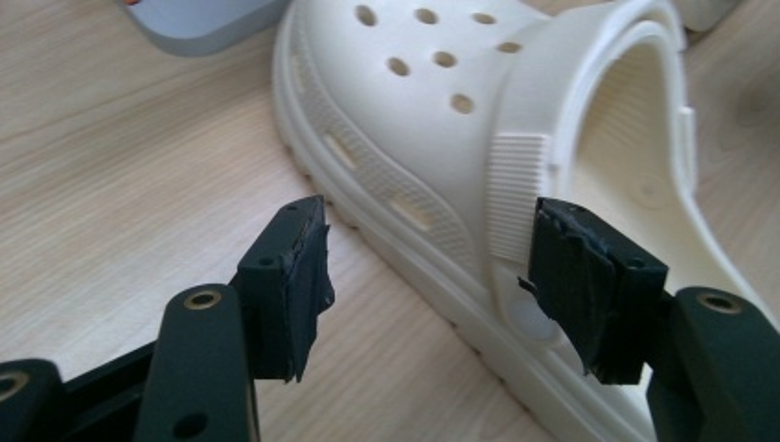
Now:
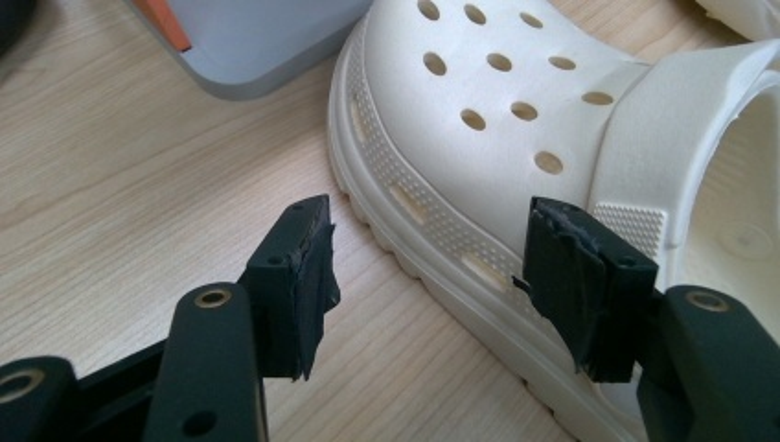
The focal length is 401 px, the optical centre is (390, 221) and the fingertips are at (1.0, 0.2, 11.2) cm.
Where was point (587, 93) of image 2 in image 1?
[501, 43]
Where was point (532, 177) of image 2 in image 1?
[448, 117]
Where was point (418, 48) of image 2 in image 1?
[351, 1]
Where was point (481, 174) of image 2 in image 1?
[403, 116]
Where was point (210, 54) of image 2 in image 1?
[160, 9]
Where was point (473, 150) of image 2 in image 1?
[397, 94]
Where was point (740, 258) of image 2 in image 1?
[645, 208]
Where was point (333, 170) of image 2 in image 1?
[277, 124]
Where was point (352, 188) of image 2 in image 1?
[293, 140]
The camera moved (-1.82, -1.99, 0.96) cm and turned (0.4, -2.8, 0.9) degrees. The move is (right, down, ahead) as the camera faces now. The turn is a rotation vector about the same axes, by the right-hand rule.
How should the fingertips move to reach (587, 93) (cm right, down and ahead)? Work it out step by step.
Match in image 1: (501, 43)
Lens distortion: small
Corrected for the turn = (501, 43) rotated by (-0.4, 2.8, -0.9) degrees = (519, 42)
Disparity in x = 519 - 587 = -68 px
Pixels from centre = 519 - 390 = 129 px
Depth = (focal length · move right - pixels from centre · move ahead) / disparity = (401 · (-1.82) - 129 · 0.96) / (-68) = (-729.82 - 123.84) / (-68) = -853.66 / (-68) = 12.6 cm
Right of the camera = (x - centre x) · depth / focal length = (587 - 390) · 12.6 / 401 = 6.2 cm
Down from the camera = (y - centre y) · depth / focal length = (93 - 221) · 12.6 / 401 = -4.0 cm
From the fingertips = (right, down, depth) - fingertips = (6.2, -4.0, 12.6) - (1.0, 0.2, 11.2) = (5.2, -4.2, 1.4) cm
Is that point where the fingertips would close? no
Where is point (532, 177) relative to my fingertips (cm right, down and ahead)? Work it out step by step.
Match in image 1: (448, 117)
Lens distortion: small
Corrected for the turn = (448, 117) rotated by (-0.4, 2.8, -0.9) degrees = (466, 118)
Disparity in x = 466 - 532 = -66 px
Pixels from centre = 466 - 390 = 76 px
Depth = (focal length · move right - pixels from centre · move ahead) / disparity = (401 · (-1.82) - 76 · 0.96) / (-66) = (-729.82 - 72.96) / (-66) = -802.78 / (-66) = 12.2 cm
Right of the camera = (x - centre x) · depth / focal length = (532 - 390) · 12.2 / 401 = 4.3 cm
Down from the camera = (y - centre y) · depth / focal length = (177 - 221) · 12.2 / 401 = -1.3 cm
From the fingertips = (right, down, depth) - fingertips = (4.3, -1.3, 12.2) - (1.0, 0.2, 11.2) = (3.3, -1.5, 1.0) cm
Is that point where the fingertips would close? maybe
